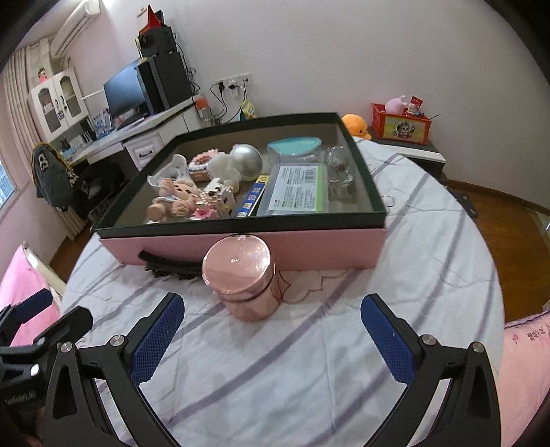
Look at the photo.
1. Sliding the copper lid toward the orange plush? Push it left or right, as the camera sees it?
Right
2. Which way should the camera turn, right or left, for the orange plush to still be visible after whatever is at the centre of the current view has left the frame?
Right
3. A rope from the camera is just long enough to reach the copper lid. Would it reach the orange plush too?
No
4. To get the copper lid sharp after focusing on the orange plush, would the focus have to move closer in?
Yes
